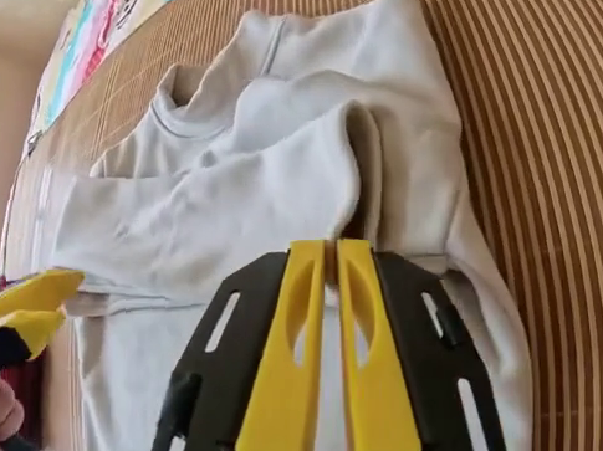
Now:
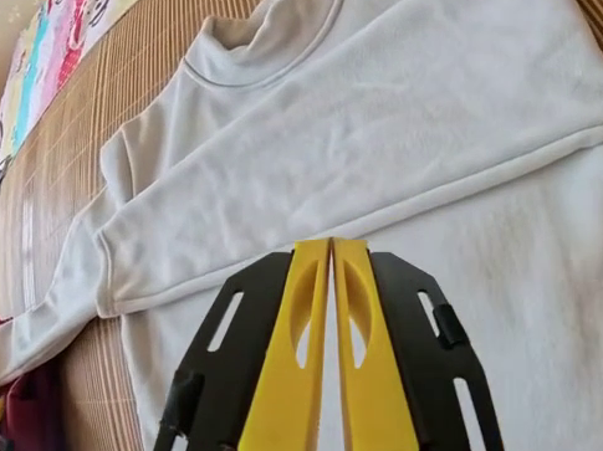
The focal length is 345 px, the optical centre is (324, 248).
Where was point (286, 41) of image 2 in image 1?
[219, 107]
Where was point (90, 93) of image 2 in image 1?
[101, 99]
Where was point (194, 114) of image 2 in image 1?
[152, 155]
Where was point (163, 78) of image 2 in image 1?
[147, 107]
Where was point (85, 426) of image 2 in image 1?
[54, 384]
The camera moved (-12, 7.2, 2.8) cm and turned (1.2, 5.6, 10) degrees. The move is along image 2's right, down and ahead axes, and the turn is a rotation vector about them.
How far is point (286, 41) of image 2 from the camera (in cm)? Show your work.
Match in image 1: (219, 107)
Lens distortion: too large to triangulate
Estimated depth ≈ 27.1 cm
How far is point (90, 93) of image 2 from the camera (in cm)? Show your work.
Match in image 1: (101, 99)
Lens distortion: too large to triangulate
Estimated depth ≈ 48.0 cm
